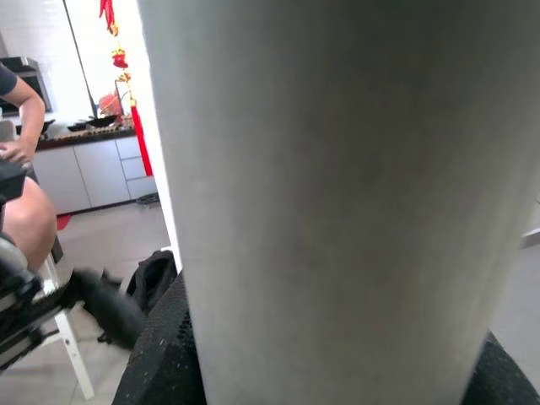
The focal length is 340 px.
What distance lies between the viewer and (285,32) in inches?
1.67

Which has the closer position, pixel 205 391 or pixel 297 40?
pixel 297 40

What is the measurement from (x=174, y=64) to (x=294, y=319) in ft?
0.144

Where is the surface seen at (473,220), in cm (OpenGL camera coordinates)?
(3.0, -0.3, -5.1)

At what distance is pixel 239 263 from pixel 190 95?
1.06 inches

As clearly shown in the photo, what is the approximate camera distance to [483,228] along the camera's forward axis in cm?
5.2

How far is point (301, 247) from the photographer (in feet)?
0.172

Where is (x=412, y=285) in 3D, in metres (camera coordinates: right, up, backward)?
(0.022, -0.014, -0.054)

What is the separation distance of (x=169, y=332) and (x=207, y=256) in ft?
0.064

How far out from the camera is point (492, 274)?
57 millimetres

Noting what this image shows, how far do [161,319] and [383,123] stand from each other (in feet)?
0.180

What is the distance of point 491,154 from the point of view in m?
0.047

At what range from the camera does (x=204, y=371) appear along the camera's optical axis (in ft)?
0.211

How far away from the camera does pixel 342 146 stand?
1.82 inches

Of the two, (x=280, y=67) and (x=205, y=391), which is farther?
(x=205, y=391)

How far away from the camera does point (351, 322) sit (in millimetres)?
57

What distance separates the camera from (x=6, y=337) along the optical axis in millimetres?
170

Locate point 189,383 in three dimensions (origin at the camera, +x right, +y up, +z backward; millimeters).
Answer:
(-15, -33, -62)

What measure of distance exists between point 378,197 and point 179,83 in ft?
0.108
